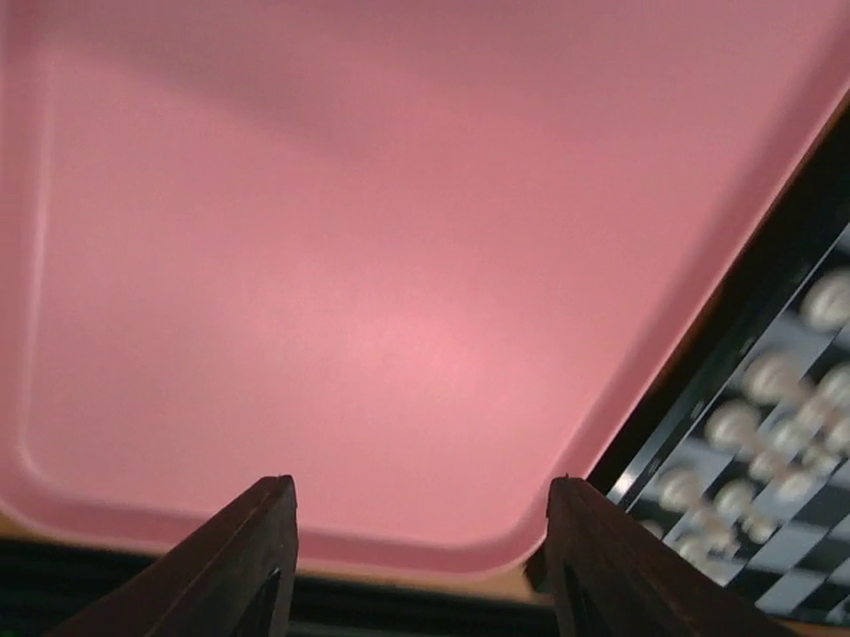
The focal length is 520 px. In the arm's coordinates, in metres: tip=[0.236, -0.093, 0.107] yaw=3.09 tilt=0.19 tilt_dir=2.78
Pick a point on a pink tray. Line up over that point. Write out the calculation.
Pink tray: pixel (379, 251)
Where the gripper would land: (373, 295)
Offset right in the image ≈ 0.003 m
Offset up in the image ≈ 0.016 m
Image right, in the arm's axes = (cos(yaw), sin(yaw)) = (cos(3.09), sin(3.09)) = (-0.999, 0.052)
Image up, in the arm's axes = (-sin(yaw), cos(yaw)) = (-0.052, -0.999)
Move = offset right × image right + offset up × image up = 0.003 × (-0.999, 0.052) + 0.016 × (-0.052, -0.999) = (-0.004, -0.016) m
New position = tip + move = (0.236, -0.093) + (-0.004, -0.016) = (0.232, -0.109) m
Length of the move = √((-0.004)² + (-0.016)²) = 0.016 m
Lined up to begin with (within 0.02 m)? 0.016 < 0.02, so yes
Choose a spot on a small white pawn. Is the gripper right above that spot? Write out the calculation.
Small white pawn: pixel (733, 503)
Where the gripper would land: (373, 295)
Offset right in the image ≈ 0.163 m
Offset up in the image ≈ -0.117 m
Image right, in the arm's axes = (cos(yaw), sin(yaw)) = (cos(3.09), sin(3.09)) = (-0.999, 0.052)
Image up, in the arm's axes = (-sin(yaw), cos(yaw)) = (-0.052, -0.999)
Move = offset right × image right + offset up × image up = 0.163 × (-0.999, 0.052) + (-0.117) × (-0.052, -0.999) = (-0.157, 0.125) m
New position = tip + move = (0.236, -0.093) + (-0.157, 0.125) = (0.079, 0.032) m
Length of the move = √((-0.157)² + 0.125²) = 0.201 m
Lined up (within 0.02 m)? 0.201 ≥ 0.02, so no
